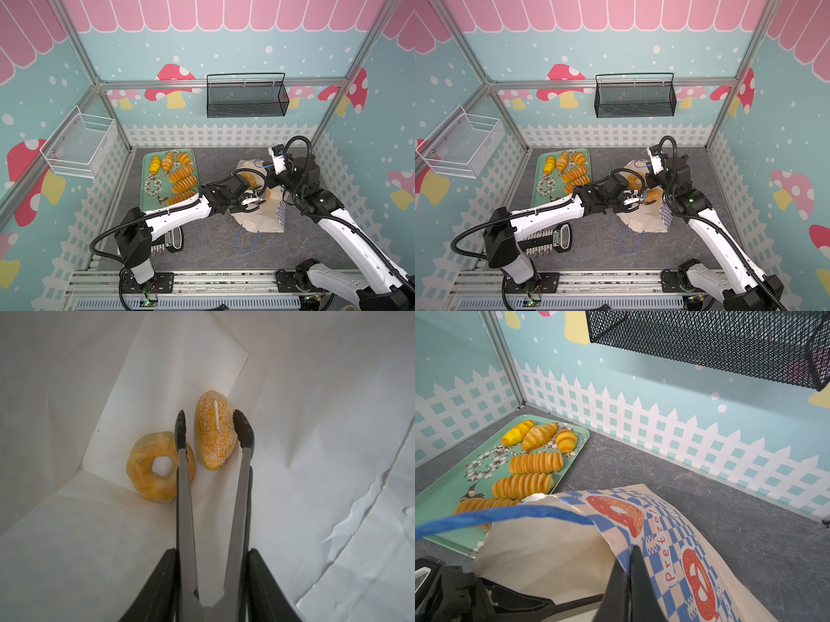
1. Depth estimate for the green tray near (439, 505), please. Reply in plain English.
0.465 metres from the camera.
2. What depth would a depth sensor at the camera report for the spot at (756, 512)? Reply in plain English.
Somewhere near 0.473 metres.
3. Work out how far the spot at (680, 477) is from the camera's viewpoint. Reply in plain English.
About 0.542 metres from the camera.
4. Tell me how far into the scene the spot at (672, 442) sits, measured from the camera. Reply in plain English.
0.582 metres, roughly.
5. Tell me how far into the scene the spot at (597, 401) sits, measured from the camera. Reply in plain English.
Its depth is about 0.630 metres.
